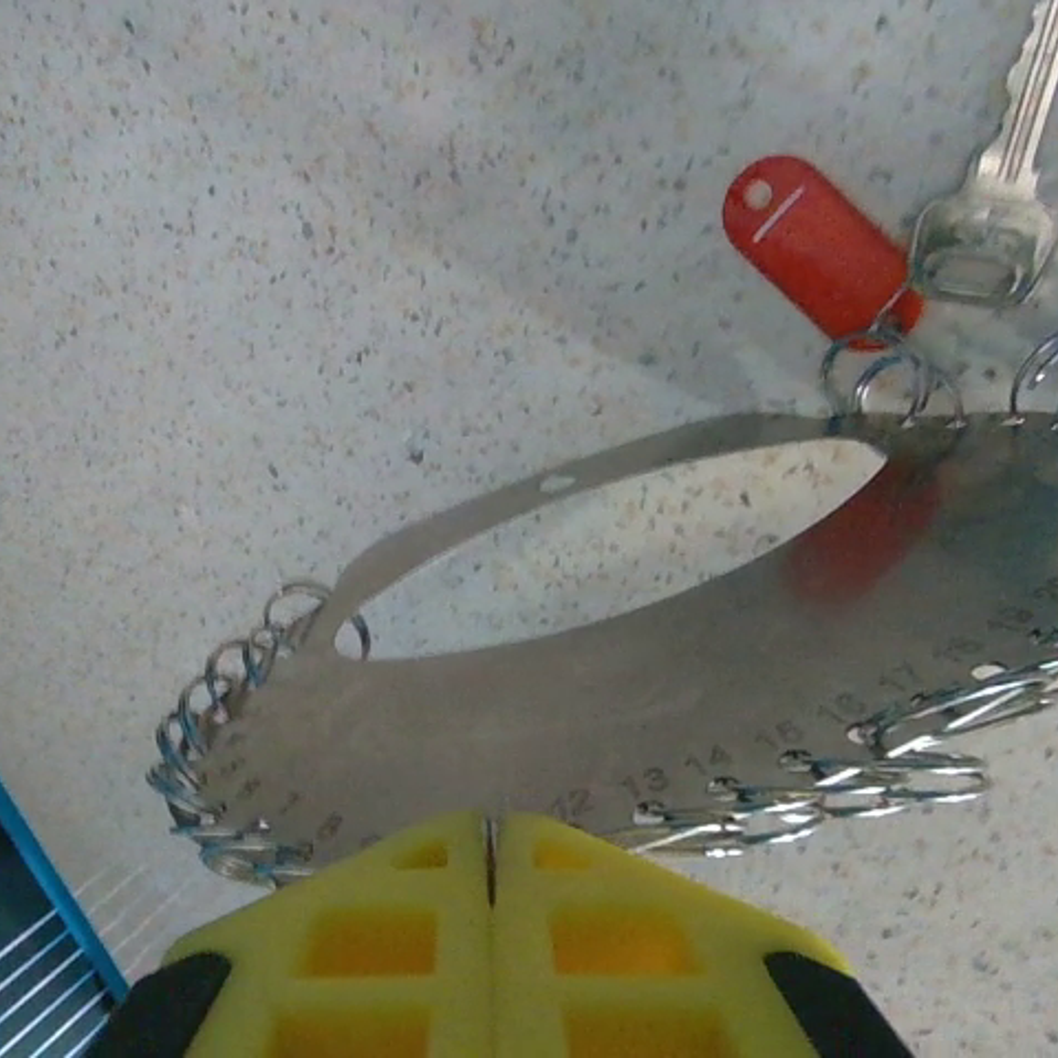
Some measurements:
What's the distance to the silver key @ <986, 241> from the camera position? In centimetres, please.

About 16.6 cm.

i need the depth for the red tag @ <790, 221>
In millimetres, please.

About 182 mm.

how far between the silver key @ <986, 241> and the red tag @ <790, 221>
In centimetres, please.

About 3.8 cm.

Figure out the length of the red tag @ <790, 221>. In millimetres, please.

About 49 mm.

